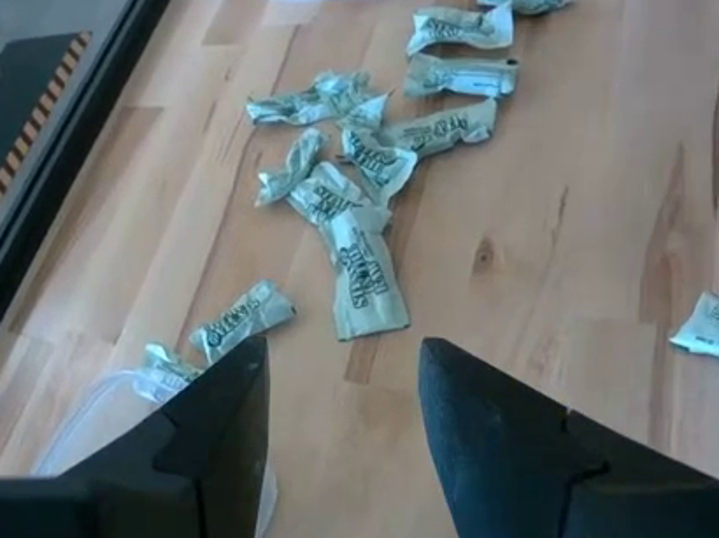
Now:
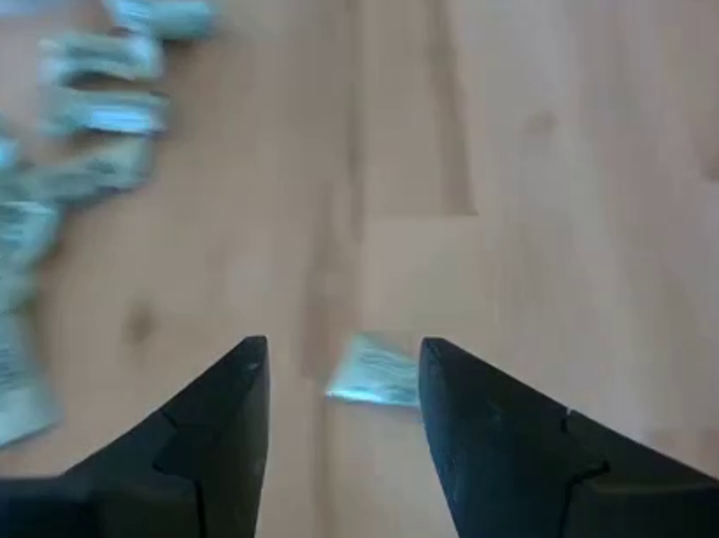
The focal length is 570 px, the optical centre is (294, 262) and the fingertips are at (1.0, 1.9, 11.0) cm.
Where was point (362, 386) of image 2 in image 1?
[708, 339]
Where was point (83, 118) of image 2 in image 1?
[440, 81]
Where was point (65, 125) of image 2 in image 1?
[425, 87]
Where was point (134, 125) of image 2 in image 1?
[485, 88]
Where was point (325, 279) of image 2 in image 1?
[668, 236]
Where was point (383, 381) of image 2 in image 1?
out of view
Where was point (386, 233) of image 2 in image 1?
out of view
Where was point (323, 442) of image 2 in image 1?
[658, 385]
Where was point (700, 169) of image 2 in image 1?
out of view
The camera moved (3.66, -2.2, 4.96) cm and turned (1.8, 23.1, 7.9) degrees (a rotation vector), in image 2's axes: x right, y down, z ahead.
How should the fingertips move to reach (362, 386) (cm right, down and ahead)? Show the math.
Match in image 1: (708, 339)
Lens distortion: small
Corrected for the turn = (708, 339) rotated by (-1.8, -23.1, -7.9) degrees = (432, 309)
Parallax in y = 309 − 386 = -77 px
Pixels from centre = 309 − 262 = 47 px
Depth = (focal length × move down − pixels from centre × move ahead) ÷ parallax = (570 × (-2.2) − 47 × 4.96) ÷ (-77) = (-1254 − 233.12) ÷ (-77) = -1487.12 ÷ (-77) = 19.3 cm
Right of the camera = (x − centre x) × depth ÷ focal length = (362 − 294) × 19.3 ÷ 570 = 2.3 cm
Down from the camera = (y − centre y) × depth ÷ focal length = (386 − 262) × 19.3 ÷ 570 = 4.2 cm
From the fingertips = (right, down, depth) − fingertips = (2.3, 4.2, 19.3) − (1.0, 1.9, 11.0) = (1.3, 2.3, 8.3) cm
Between the fingers? no
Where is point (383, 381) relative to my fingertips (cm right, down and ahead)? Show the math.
Match in image 1: out of view, so can't triangulate
Depth by eye ≈ 18.4 cm
Right of the camera = (x − centre x) × depth ÷ focal length = (383 − 294) × 18.4 ÷ 570 = 2.9 cm
Down from the camera = (y − centre y) × depth ÷ focal length = (381 − 262) × 18.4 ÷ 570 = 3.8 cm
From the fingertips = (right, down, depth) − fingertips = (2.9, 3.8, 18.4) − (1.0, 1.9, 11.0) = (1.9, 1.9, 7.4) cm
Between the fingers? no
